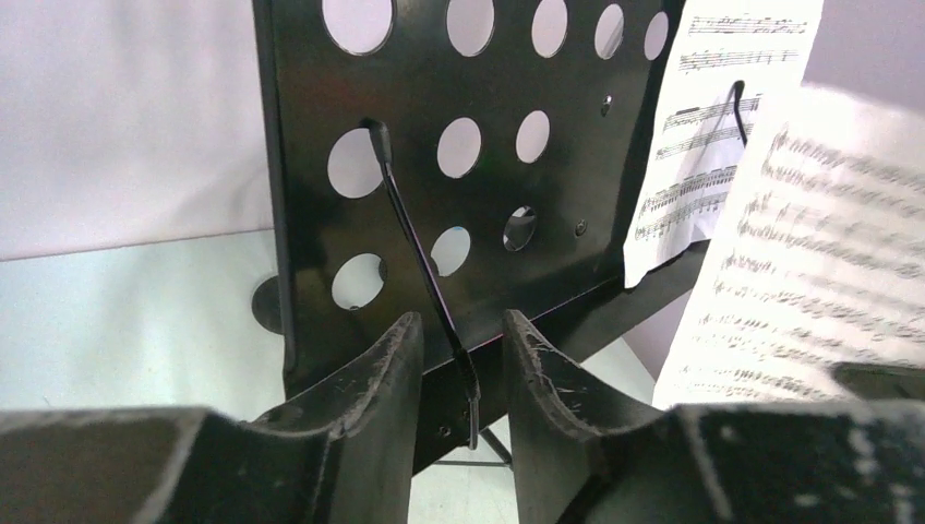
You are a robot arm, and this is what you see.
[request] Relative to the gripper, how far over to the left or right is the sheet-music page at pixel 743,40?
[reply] 180 millimetres to the right.
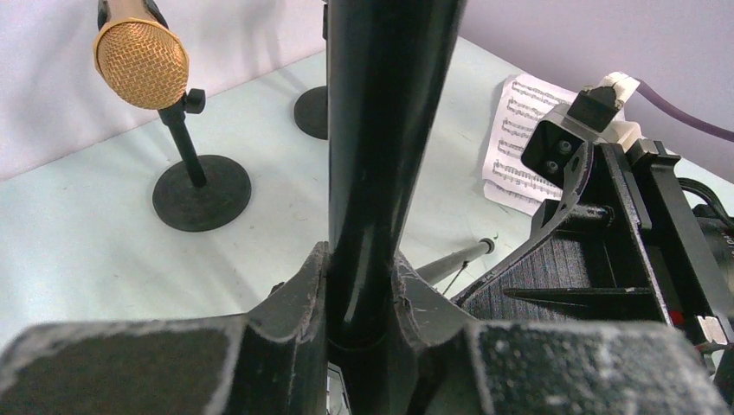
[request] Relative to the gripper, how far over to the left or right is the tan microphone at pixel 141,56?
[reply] 122 millimetres to the left.
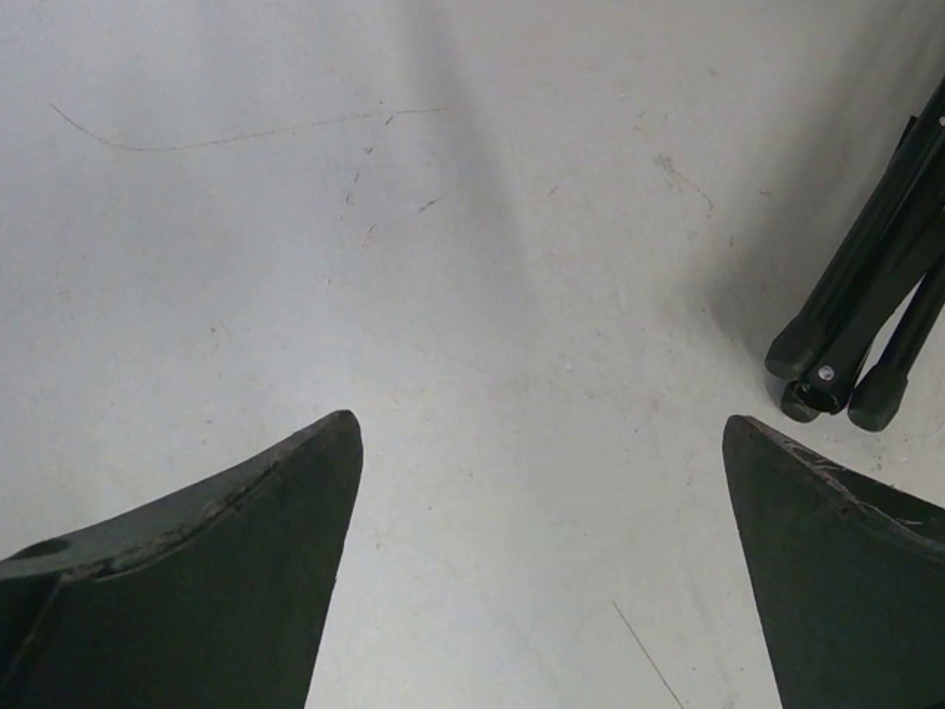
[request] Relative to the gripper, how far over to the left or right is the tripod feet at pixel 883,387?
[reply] 140 millimetres to the right.
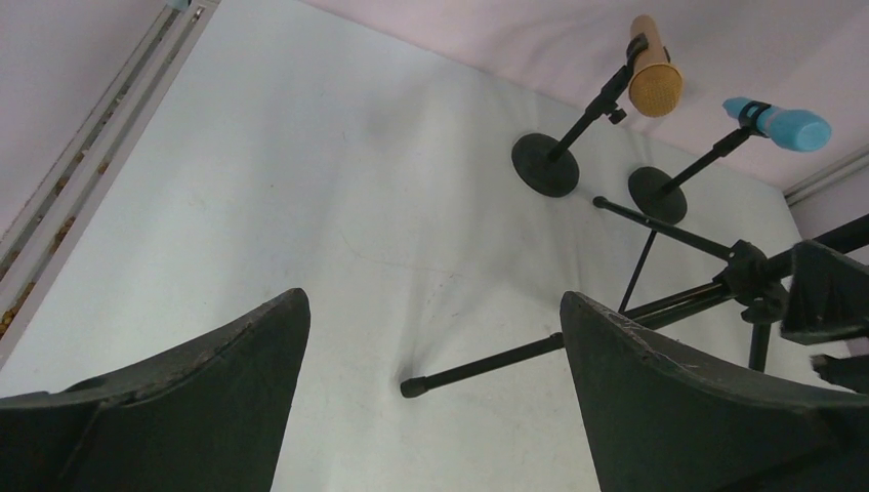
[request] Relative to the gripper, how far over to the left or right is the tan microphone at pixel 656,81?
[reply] 211 millimetres to the right.
